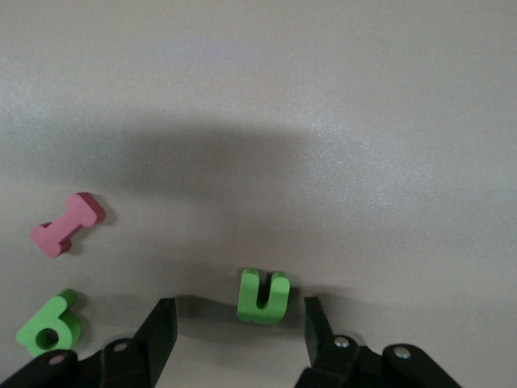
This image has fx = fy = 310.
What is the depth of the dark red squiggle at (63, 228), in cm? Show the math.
Real size ~ 3.4 cm
Endpoints: (40, 249), (95, 200)
Size in pixels = sqrt((95 - 40)**2 + (249 - 200)**2) = 74 px
Depth = focal length * real size / size in pixels = 310 * 3.4 / 74 = 14.2 cm
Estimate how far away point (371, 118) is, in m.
0.145
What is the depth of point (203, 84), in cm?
14.3
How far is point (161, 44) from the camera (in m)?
0.141
